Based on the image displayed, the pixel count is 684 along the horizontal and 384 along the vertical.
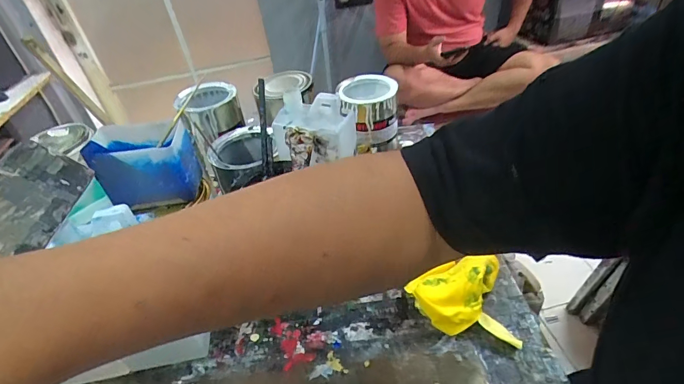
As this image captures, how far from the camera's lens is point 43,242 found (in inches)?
7.11

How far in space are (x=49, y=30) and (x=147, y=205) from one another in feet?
5.414

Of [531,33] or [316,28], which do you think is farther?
[531,33]

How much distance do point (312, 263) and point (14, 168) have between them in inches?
6.14

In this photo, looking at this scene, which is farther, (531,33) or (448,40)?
(531,33)

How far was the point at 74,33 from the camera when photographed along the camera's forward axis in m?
1.645

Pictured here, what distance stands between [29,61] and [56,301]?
1.881 m

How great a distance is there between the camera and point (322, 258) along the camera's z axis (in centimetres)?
19.1

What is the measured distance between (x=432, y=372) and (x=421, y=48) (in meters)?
1.233

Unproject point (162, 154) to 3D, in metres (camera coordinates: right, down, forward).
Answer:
(-0.185, -0.039, 0.399)

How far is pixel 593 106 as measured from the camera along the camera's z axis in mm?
241

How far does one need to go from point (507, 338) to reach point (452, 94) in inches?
53.16

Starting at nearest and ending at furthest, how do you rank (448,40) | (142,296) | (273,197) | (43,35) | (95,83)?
1. (142,296)
2. (273,197)
3. (448,40)
4. (43,35)
5. (95,83)

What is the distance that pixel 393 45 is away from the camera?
1.637m

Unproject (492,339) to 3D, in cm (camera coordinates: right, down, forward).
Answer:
(17.7, 17.3, 45.3)

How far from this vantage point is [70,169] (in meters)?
0.213

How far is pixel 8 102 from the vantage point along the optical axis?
1.323 metres

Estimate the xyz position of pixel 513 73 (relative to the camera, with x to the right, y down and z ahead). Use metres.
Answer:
(0.670, -0.464, 1.505)

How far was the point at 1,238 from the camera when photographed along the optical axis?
0.169 meters

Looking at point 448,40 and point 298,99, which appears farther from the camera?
point 448,40

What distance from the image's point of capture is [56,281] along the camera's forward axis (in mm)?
119

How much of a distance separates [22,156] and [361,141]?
1.745 feet

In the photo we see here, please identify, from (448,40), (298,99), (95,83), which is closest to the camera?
(298,99)
